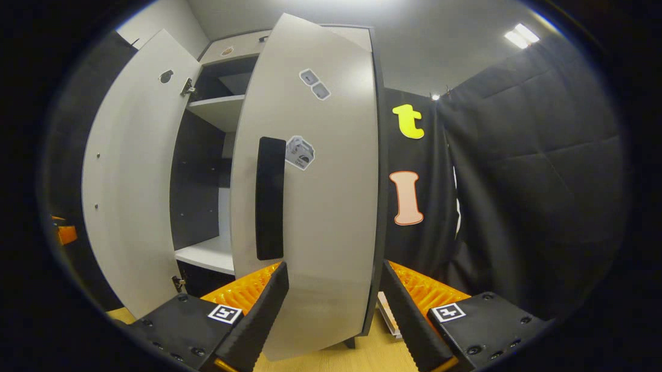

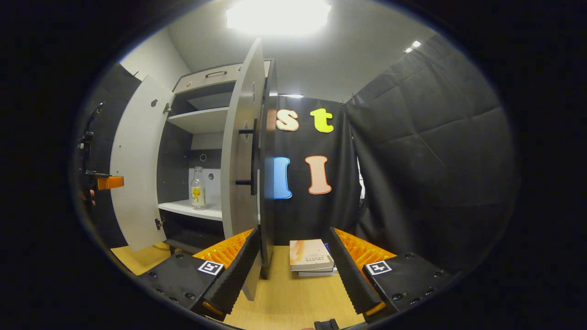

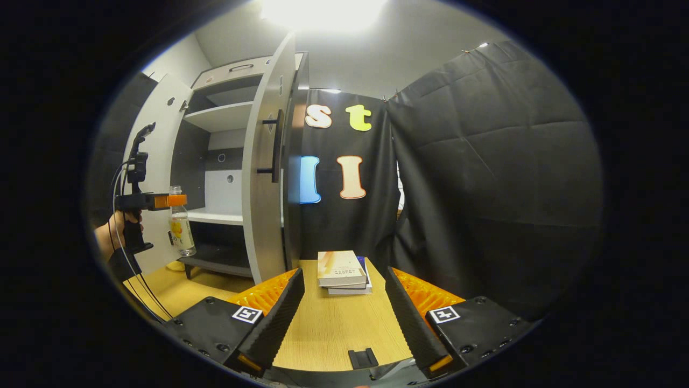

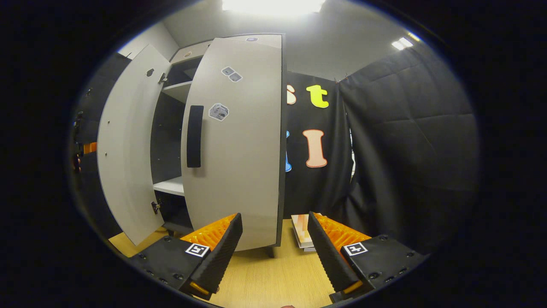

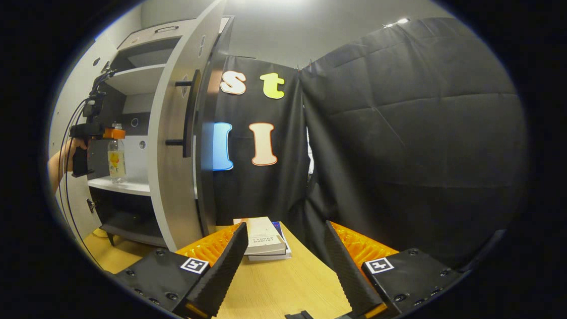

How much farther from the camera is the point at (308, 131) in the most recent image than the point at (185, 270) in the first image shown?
75.1 cm
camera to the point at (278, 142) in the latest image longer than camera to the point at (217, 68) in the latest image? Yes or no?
Yes
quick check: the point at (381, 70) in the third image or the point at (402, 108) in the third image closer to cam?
The point at (402, 108) in the third image
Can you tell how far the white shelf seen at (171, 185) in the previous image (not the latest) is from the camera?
43.9 cm
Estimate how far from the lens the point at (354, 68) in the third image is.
114.7 cm
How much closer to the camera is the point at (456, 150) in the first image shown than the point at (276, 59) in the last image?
25.3 cm
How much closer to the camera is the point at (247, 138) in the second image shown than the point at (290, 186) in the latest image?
80.8 cm
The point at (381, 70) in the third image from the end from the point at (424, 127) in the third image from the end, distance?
99.9 cm
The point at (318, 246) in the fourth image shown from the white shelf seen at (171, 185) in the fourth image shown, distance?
58.9 cm
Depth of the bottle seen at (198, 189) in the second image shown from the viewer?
50.0 cm
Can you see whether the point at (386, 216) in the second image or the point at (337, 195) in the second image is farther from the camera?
The point at (337, 195) in the second image
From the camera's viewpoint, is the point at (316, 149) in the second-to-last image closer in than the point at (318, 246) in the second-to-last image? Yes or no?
No
